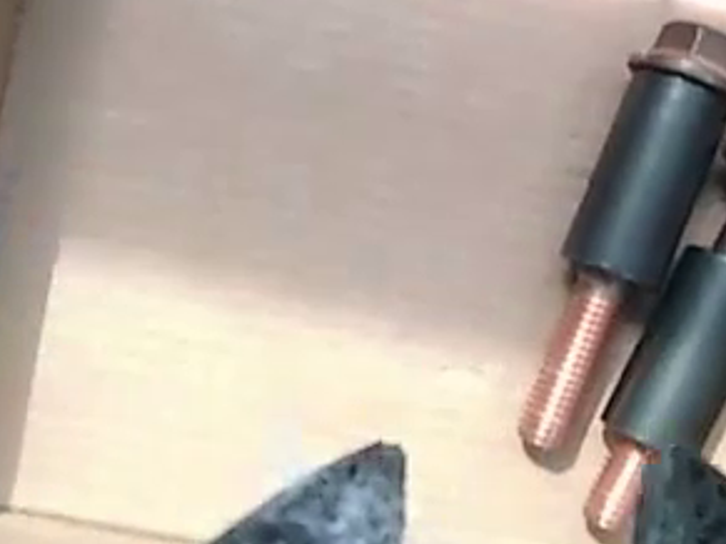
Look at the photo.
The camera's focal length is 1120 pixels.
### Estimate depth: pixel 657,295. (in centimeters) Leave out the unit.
19.1

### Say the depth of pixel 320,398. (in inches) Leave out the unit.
7.7

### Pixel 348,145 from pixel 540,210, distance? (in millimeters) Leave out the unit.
35

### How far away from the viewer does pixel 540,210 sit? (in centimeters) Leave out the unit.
19.4

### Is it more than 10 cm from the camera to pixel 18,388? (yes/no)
Yes.

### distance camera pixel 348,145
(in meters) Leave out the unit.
0.196

